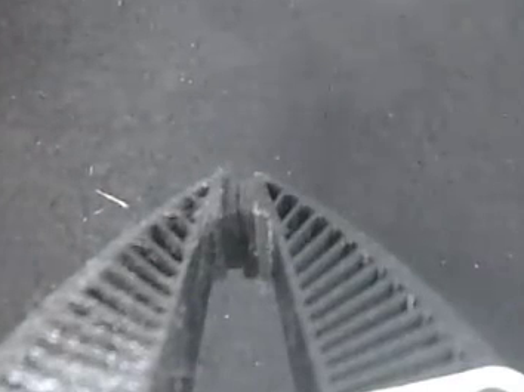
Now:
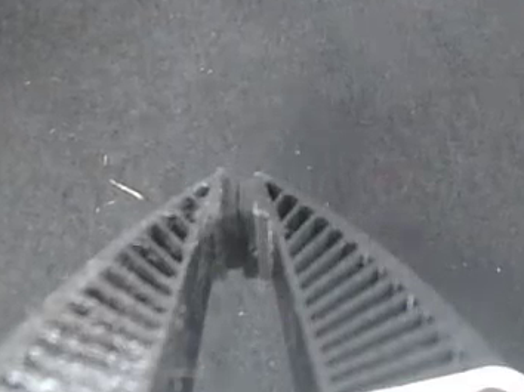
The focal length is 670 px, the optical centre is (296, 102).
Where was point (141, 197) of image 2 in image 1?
[126, 206]
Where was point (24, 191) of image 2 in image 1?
[12, 203]
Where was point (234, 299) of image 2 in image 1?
[221, 302]
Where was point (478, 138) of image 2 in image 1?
[453, 138]
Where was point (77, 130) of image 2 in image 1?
[62, 142]
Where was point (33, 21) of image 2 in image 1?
[16, 36]
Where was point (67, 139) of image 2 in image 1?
[52, 151]
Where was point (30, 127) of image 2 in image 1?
[16, 140]
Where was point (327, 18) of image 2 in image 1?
[304, 25]
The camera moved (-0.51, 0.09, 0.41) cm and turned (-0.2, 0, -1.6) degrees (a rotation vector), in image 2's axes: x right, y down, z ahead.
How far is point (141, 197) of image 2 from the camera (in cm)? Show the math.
Same point in image 1: (126, 206)
Lens distortion: small
With the camera's turn undone = (126, 206) rotated by (0.2, 0, 1.6) degrees = (123, 199)
Disparity in x = 123 − 141 = -18 px
Pixels from centre = 123 − 296 = -173 px
Depth = (focal length × move right − pixels from centre × move ahead) / disparity = (670 × (-0.51) − (-173) × 0.41) / (-18) = (-341.7 − (-70.93)) / (-18) = -270.77 / (-18) = 15.0 cm
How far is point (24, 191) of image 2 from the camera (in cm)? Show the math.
Same point in image 1: (12, 203)
Lens distortion: small
With the camera's turn undone = (12, 203) rotated by (0.2, 0, 1.6) degrees = (9, 193)
Disparity in x = 9 − 24 = -15 px
Pixels from centre = 9 − 296 = -287 px
Depth = (focal length × move right − pixels from centre × move ahead) / disparity = (670 × (-0.51) − (-287) × 0.41) / (-15) = (-341.7 − (-117.67)) / (-15) = -224.03 / (-15) = 14.9 cm
